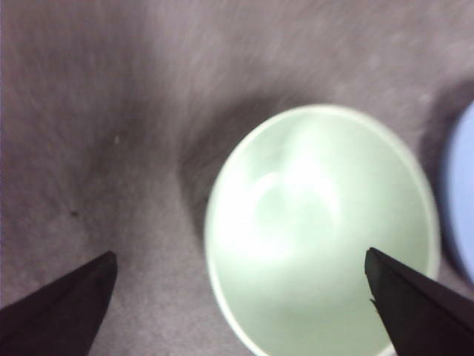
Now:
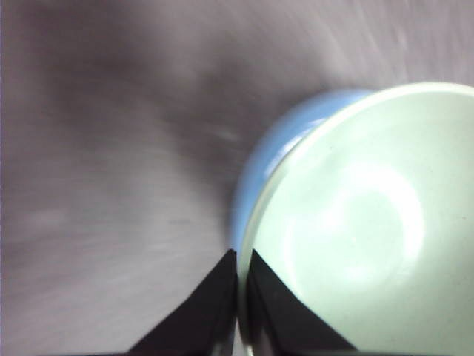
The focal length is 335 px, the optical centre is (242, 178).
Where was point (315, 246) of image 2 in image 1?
out of view
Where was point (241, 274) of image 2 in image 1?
on the gripper
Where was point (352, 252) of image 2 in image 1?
out of view
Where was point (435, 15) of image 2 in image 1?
out of view
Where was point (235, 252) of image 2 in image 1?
on the gripper
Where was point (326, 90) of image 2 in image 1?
out of view
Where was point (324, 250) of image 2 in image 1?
out of view
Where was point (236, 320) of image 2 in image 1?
on the gripper
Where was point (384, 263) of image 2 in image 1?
out of view
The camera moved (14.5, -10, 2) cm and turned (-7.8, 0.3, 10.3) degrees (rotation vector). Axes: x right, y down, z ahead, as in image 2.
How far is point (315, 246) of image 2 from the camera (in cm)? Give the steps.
Same point in image 1: out of view, so can't triangulate
Depth by eye ≈ 16.9 cm
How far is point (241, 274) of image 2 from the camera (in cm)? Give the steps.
Same point in image 1: it moves with the camera, so can't triangulate
Depth by eye ≈ 10.7 cm
